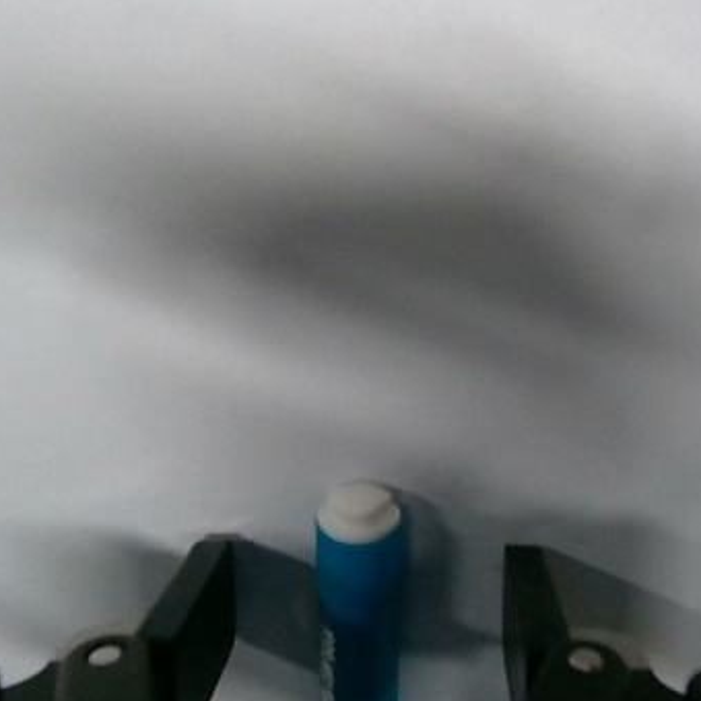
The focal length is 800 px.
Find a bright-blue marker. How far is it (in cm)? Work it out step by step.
Pixel: (357, 625)
Edge pixels: (320, 634), (403, 639)
Apparent size = √((403 - 320)² + (639 - 634)²) = 83 px
Actual size ≈ 1.6 cm
Distance from the camera = focal length × actual size / apparent size = 800 × 1.6 / 83 = 15.4 cm
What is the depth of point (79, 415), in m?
0.153
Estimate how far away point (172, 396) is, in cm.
15.1
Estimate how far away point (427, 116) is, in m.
0.138
